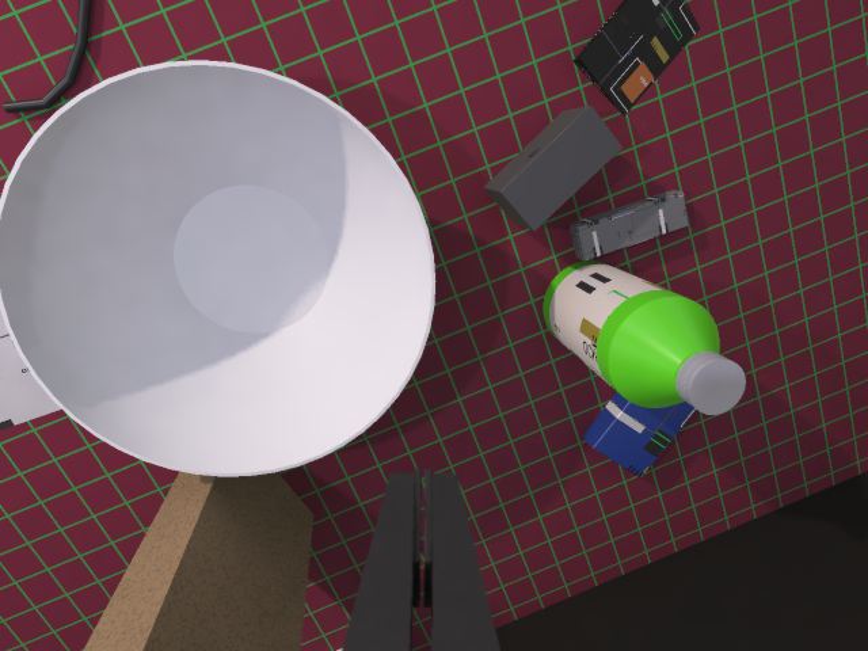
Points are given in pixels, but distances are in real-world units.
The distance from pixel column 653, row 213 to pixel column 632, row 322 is 131 millimeters.
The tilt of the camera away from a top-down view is 18 deg.
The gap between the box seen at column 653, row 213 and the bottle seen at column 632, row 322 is 5 millimeters.
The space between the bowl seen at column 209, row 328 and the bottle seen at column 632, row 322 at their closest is 101 millimeters.
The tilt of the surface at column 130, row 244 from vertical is 44 deg.
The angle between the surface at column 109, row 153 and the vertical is 35 deg.
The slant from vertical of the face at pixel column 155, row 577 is 0 deg.
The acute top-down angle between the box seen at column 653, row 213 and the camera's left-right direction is 17 deg.
